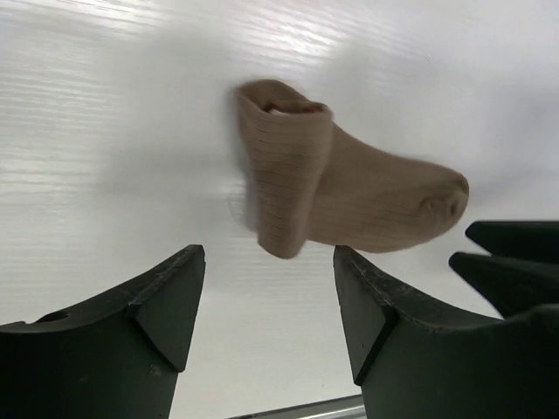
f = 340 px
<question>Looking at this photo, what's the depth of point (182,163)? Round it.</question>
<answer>18 cm</answer>
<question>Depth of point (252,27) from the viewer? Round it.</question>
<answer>17 cm</answer>
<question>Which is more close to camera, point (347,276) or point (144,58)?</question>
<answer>point (347,276)</answer>
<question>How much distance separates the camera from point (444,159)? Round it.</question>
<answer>24 cm</answer>
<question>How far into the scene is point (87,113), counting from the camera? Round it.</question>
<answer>16 cm</answer>
